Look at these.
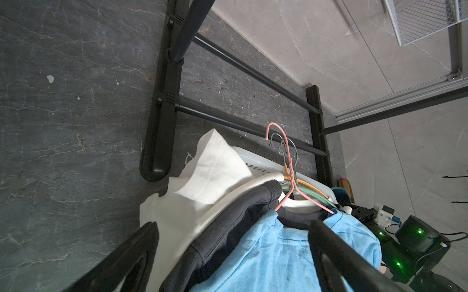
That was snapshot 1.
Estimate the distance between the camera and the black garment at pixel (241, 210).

Around 18.2 cm

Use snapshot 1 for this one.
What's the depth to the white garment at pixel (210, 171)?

Around 18.6 cm

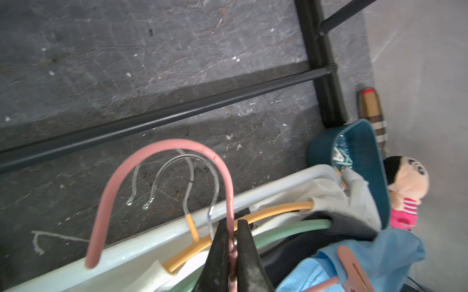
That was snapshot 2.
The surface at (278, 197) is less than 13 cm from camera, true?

No

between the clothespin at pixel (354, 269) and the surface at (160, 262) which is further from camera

The clothespin at pixel (354, 269)

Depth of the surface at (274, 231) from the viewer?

Around 14.7 cm

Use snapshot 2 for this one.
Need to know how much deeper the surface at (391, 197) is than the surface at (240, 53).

Around 15.0 cm

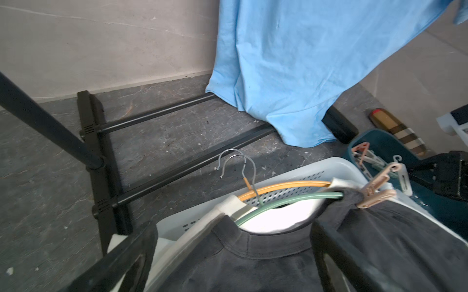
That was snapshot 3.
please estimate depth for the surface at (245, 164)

Around 37.2 cm

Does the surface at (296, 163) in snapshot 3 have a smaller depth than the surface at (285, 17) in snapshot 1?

Yes

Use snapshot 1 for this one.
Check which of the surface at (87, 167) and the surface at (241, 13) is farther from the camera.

The surface at (241, 13)

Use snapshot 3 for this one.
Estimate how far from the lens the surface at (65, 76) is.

Around 39.4 cm

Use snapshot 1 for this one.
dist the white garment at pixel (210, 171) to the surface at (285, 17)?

Around 49.3 cm

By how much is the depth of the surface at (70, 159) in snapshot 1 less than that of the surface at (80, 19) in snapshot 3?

13.0 cm

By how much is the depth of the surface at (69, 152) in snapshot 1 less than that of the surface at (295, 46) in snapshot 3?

13.6 cm

